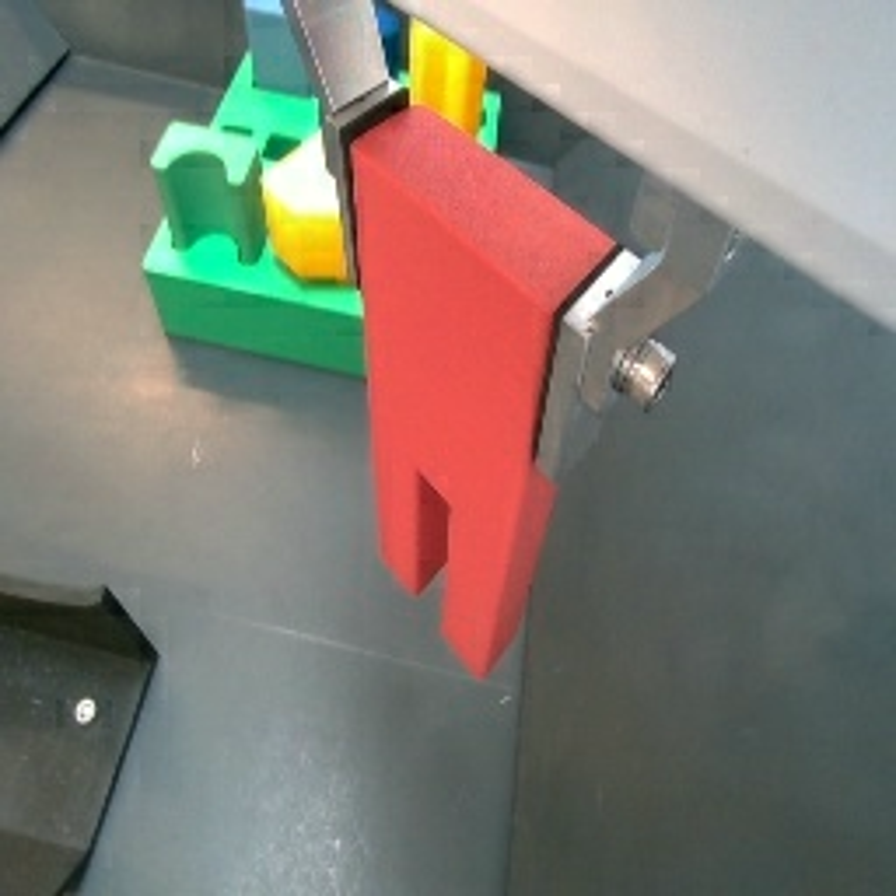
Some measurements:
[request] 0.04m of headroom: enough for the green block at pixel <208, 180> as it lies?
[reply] nope
